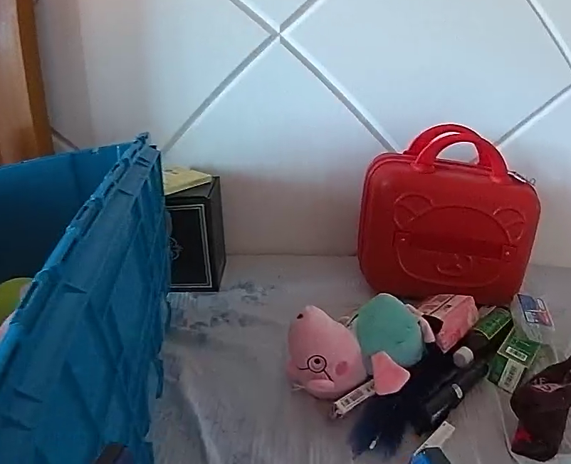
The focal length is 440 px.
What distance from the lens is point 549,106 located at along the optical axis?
1.972 ft

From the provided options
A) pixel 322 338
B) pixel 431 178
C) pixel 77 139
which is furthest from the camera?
pixel 77 139

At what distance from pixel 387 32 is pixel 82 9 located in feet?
1.70

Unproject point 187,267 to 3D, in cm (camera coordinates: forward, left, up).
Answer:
(69.9, 15.8, -5.5)

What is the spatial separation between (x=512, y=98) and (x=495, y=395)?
1.496 ft

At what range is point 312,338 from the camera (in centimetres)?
48.6

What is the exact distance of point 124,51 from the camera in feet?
2.28

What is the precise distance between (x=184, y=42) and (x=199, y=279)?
0.41 metres

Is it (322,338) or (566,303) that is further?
(566,303)

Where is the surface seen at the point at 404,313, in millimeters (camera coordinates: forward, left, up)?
(516, -146, -96)

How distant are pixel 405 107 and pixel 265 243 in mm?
366

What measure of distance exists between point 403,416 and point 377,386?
67 mm

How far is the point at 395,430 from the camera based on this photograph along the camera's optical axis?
1.540 feet

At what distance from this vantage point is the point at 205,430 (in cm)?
47.5

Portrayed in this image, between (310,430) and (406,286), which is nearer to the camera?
(310,430)

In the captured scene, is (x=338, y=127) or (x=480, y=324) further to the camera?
(x=338, y=127)

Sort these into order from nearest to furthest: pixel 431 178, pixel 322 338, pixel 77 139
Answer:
pixel 322 338 → pixel 431 178 → pixel 77 139

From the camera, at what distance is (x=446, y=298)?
604 millimetres

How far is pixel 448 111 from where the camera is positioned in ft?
2.17

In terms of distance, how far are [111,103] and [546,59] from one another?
73.7 cm

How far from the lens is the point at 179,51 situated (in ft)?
2.30

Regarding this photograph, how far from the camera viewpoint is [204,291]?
726 millimetres

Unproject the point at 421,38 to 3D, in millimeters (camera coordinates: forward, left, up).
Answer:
(625, -210, 316)
